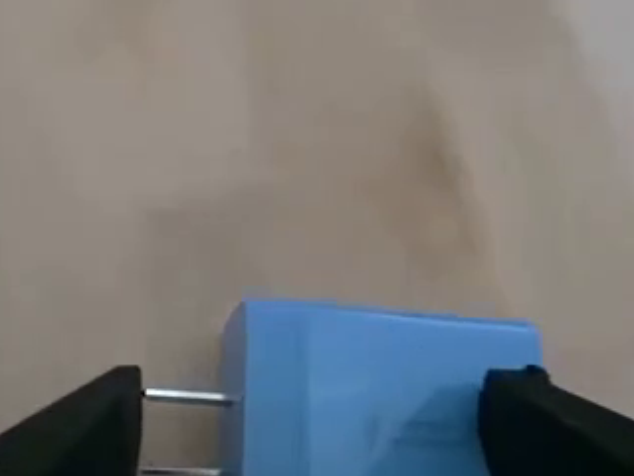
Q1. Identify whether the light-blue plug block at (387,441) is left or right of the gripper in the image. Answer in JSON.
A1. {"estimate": "right"}

